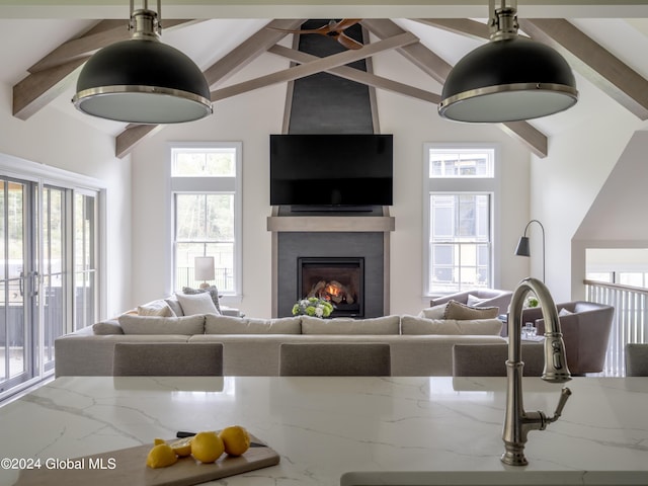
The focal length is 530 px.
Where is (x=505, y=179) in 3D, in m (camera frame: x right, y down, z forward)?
(2.73, -0.95, 8.02)

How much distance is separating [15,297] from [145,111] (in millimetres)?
3948

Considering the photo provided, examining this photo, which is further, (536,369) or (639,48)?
(639,48)

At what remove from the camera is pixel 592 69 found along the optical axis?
4750mm

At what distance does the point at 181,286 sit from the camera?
815cm

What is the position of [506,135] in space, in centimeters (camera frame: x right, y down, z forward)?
(275, -162, 803)

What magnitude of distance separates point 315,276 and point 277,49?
3.27 meters

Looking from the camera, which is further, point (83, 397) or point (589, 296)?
point (589, 296)

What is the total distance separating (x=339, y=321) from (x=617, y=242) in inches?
171

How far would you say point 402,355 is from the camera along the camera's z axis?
390cm

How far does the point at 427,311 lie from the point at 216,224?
14.8 feet

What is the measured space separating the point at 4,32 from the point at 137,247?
13.7 ft

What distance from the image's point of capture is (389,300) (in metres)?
7.95

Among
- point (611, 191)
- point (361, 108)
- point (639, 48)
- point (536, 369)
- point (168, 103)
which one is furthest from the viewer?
point (361, 108)

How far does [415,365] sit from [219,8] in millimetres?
2699

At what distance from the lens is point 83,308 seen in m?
6.59

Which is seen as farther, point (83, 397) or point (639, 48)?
point (639, 48)

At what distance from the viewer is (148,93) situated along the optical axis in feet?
4.98

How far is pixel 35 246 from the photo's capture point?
5.30m

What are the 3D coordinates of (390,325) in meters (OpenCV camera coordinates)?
(0.50, 0.63, 4.06)

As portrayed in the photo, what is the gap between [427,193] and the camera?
798 cm

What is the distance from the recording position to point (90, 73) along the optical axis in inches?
61.1

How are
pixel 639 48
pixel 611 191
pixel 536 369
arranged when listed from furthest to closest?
pixel 611 191
pixel 639 48
pixel 536 369
